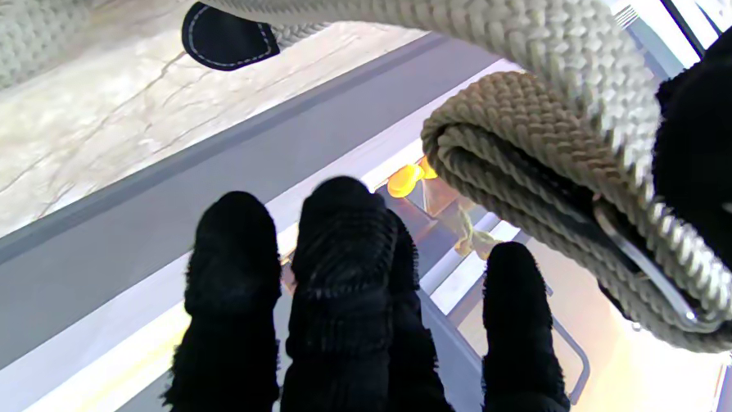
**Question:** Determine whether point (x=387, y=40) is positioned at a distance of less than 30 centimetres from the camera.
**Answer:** No.

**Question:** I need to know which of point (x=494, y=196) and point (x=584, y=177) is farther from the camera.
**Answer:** Point (x=494, y=196).

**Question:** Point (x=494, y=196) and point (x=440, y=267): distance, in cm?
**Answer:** 33.6 centimetres.

